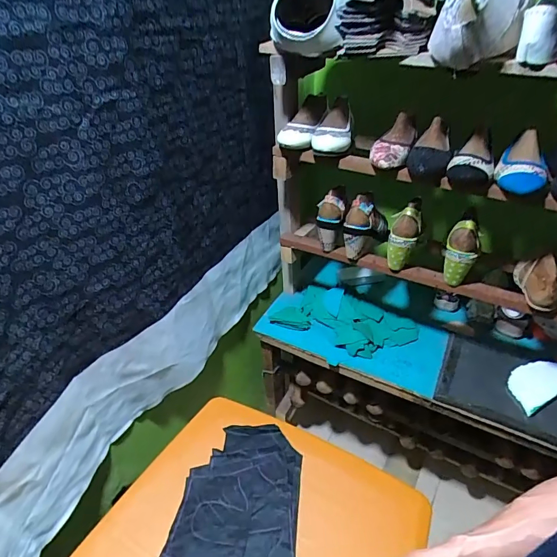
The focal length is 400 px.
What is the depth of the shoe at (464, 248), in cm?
92.1
